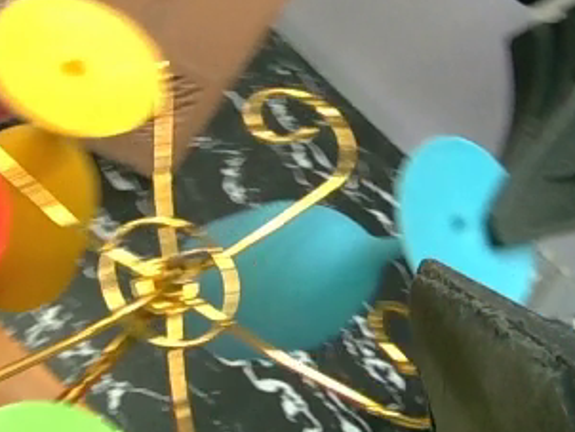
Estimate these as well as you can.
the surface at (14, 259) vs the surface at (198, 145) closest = surface at (14, 259)
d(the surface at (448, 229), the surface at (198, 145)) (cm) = 51
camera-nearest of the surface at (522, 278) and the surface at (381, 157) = surface at (522, 278)
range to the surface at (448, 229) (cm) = 29
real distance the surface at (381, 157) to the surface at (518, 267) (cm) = 61
